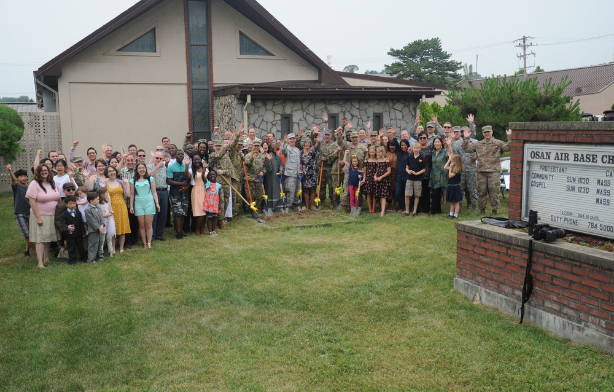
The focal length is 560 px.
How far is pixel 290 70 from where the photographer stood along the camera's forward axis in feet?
66.2

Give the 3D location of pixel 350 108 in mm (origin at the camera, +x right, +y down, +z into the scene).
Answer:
(1394, -2777, 17766)

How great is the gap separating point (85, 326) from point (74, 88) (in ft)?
41.9

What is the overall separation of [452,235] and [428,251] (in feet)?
4.13

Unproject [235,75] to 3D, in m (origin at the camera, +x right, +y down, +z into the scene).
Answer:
(-2.48, -4.16, 19.39)

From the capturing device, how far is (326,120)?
15.5m

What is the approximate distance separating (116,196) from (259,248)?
2.74 m

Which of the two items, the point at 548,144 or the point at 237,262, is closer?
the point at 548,144

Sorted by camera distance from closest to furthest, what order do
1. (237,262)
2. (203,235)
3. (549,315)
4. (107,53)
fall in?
(549,315) → (237,262) → (203,235) → (107,53)

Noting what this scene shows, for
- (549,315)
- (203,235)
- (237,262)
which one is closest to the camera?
(549,315)

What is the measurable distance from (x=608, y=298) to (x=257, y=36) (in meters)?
16.5

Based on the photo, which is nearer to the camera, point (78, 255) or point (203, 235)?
point (78, 255)

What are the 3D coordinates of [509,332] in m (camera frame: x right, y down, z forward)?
(2.13, 1.43, 5.90)

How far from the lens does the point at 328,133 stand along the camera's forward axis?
13.8 m

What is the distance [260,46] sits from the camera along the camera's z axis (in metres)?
19.7

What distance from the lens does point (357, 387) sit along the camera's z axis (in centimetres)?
491

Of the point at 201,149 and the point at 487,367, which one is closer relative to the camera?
the point at 487,367

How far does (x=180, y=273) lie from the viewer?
28.5 feet

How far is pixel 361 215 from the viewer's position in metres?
13.2

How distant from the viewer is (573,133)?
5.93 meters

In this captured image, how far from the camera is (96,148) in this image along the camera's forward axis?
17.9 meters

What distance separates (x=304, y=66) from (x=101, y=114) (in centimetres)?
731

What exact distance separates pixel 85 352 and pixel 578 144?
561cm
